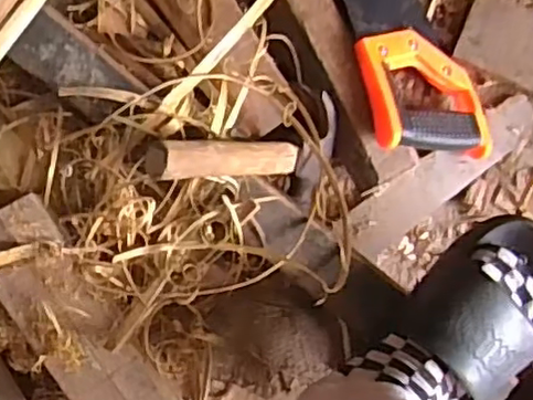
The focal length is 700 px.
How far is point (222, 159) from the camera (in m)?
0.57
